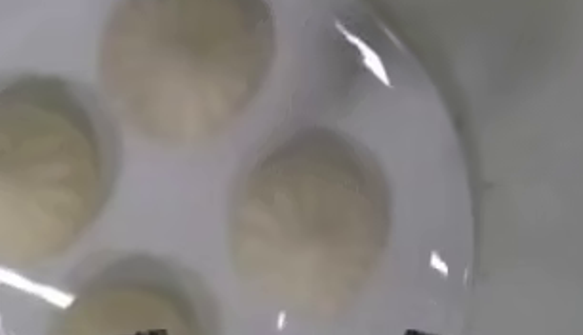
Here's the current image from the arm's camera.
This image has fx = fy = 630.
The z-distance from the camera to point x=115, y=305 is 320 millimetres.
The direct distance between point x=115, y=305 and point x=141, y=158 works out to 77 millimetres.
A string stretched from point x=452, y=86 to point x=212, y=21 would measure 138 millimetres.
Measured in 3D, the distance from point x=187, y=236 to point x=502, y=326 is 182 millimetres.
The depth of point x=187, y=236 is 331 millimetres.
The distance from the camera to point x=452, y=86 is 352 millimetres.
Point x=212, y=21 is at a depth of 295 millimetres.
